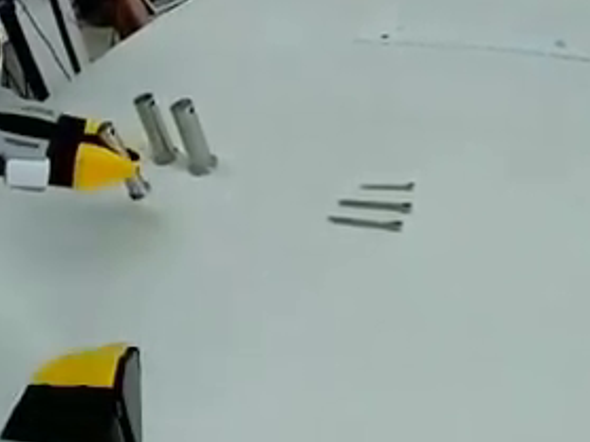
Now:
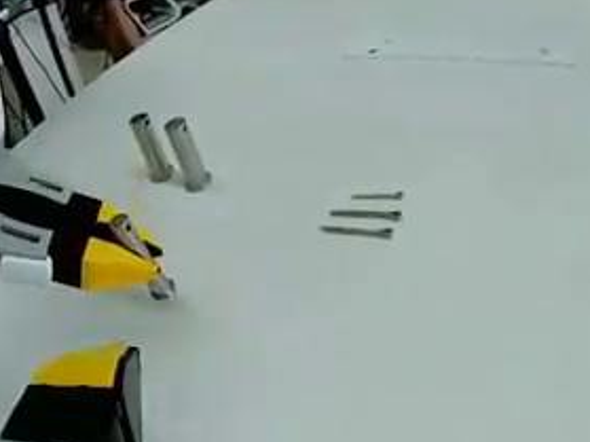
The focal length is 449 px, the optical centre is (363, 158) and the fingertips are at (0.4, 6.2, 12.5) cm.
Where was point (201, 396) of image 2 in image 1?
[203, 384]
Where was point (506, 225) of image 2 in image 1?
[517, 219]
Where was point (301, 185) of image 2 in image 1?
[310, 170]
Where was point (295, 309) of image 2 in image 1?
[300, 300]
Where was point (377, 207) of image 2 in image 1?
[387, 198]
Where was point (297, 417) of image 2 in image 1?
[300, 410]
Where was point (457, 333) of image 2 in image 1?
[465, 330]
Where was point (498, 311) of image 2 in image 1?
[507, 309]
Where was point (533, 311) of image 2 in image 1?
[543, 311]
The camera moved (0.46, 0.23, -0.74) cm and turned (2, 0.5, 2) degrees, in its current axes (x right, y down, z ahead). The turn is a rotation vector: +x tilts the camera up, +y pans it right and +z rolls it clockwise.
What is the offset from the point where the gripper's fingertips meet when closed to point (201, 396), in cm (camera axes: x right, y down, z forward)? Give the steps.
Same point in image 1: (203, 384)
Lens distortion: too large to triangulate
Depth by eye ≈ 21.9 cm
Right of the camera ≈ -9.3 cm
Down from the camera ≈ 13.6 cm
From the fingertips = (right, down, depth) − fingertips = (-9.3, 13.6, 21.9) − (0.4, 6.2, 12.5) = (-9.7, 7.4, 9.4) cm
Would the fingertips close on that exact spot? no
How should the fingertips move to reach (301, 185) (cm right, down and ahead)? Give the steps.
Same point in image 1: (310, 170)
Lens distortion: small
Without the rotation = (310, 170) rotated by (-2, -0.5, -2) degrees = (307, 188)
Shift in x = 307 − 301 = 6 px, too small to triangulate
Depth by eye ≈ 36.8 cm
Right of the camera = (x − centre x) × depth / focal length = (301 − 363) × 36.8 / 449 = -5.1 cm
Down from the camera = (y − centre y) × depth / focal length = (185 − 158) × 36.8 / 449 = 2.2 cm
From the fingertips = (right, down, depth) − fingertips = (-5.1, 2.2, 36.8) − (0.4, 6.2, 12.5) = (-5.5, -4.0, 24.3) cm
Would the fingertips close on that exact spot? no
